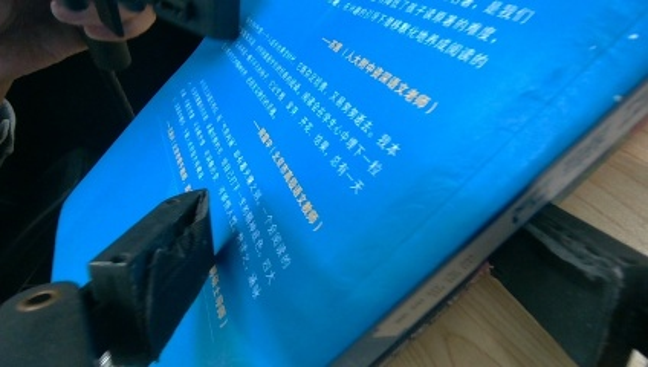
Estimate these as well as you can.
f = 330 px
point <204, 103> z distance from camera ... 0.136 metres
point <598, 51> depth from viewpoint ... 0.061 metres
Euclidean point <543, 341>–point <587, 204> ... 0.059 metres
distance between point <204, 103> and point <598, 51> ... 0.125 metres
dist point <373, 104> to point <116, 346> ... 0.071 metres
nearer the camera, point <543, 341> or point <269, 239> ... point <269, 239>
